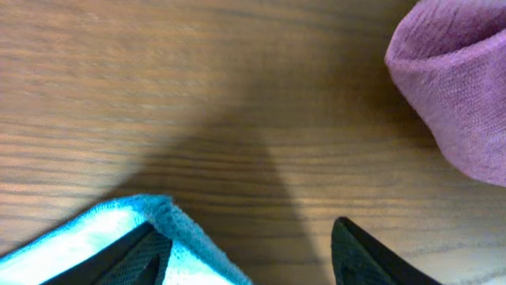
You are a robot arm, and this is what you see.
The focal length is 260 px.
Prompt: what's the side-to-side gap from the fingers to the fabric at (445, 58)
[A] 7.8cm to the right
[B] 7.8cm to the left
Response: A

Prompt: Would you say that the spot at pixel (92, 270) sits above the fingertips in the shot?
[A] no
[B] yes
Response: A

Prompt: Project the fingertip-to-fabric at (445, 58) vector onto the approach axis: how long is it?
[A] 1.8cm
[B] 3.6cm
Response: B

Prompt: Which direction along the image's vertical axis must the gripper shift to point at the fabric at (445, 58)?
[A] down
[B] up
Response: B

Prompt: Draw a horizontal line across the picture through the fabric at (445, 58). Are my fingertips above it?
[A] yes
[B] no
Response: B

